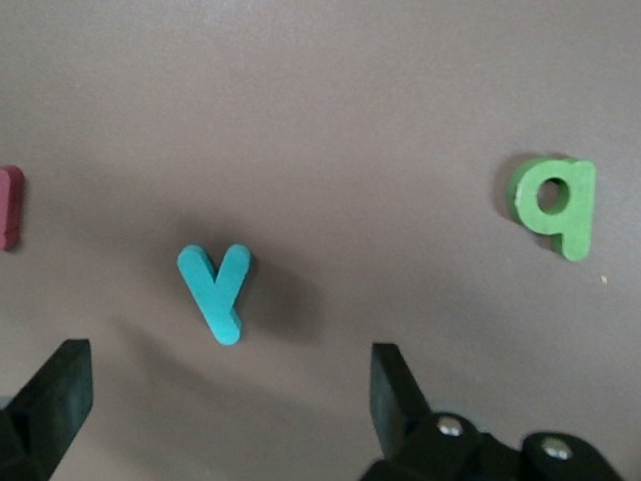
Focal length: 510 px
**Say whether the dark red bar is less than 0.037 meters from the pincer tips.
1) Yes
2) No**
2) No

